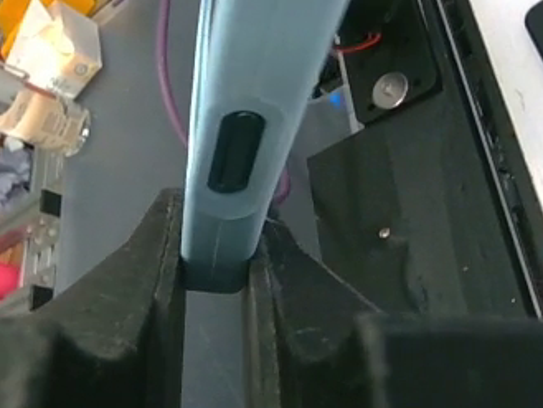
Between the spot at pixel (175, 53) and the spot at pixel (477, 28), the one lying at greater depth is the spot at pixel (175, 53).
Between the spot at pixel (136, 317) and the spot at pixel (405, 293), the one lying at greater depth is the spot at pixel (405, 293).
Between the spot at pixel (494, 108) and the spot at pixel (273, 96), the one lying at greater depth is the spot at pixel (494, 108).
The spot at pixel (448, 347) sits 0.035 metres from the camera.
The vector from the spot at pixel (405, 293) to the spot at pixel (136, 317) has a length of 0.370 metres.
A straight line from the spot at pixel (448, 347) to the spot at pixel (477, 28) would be 0.456 metres long.
